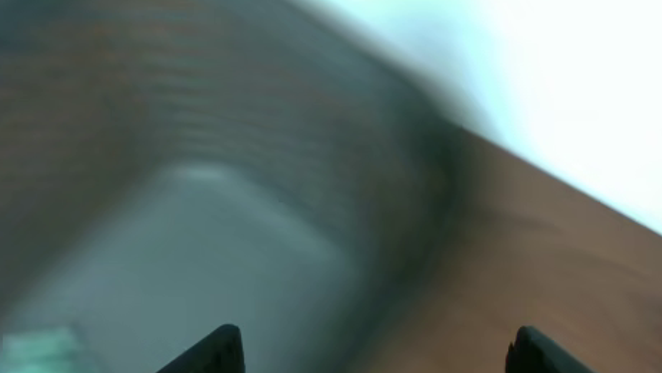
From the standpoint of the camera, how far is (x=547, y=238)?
531mm

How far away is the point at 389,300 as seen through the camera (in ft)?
1.605

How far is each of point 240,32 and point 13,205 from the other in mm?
211

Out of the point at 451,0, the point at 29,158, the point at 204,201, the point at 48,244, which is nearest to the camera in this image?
the point at 29,158

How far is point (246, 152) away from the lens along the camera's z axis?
0.492 metres

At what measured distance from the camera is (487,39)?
456 millimetres

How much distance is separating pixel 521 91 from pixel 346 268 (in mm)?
267

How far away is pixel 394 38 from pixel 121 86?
29.8 centimetres

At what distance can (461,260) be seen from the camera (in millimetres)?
514

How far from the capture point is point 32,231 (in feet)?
1.277

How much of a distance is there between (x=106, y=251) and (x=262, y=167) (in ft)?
0.550

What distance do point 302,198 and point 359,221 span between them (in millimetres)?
69

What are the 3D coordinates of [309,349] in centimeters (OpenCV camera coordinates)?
(-2.0, 15.9, 45.7)

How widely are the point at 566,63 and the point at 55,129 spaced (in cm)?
43.5

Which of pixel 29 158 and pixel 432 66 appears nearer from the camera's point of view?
pixel 29 158

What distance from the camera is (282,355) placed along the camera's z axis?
0.452 m

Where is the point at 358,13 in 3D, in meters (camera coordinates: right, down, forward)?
(0.032, -0.199, 0.535)

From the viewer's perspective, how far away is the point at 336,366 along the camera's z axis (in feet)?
1.493

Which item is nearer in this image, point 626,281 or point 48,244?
point 48,244

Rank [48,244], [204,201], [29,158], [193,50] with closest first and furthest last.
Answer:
[29,158] < [193,50] < [48,244] < [204,201]

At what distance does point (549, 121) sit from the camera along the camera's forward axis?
0.490 metres

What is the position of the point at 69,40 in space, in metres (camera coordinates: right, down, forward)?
(-0.170, -0.096, 0.320)
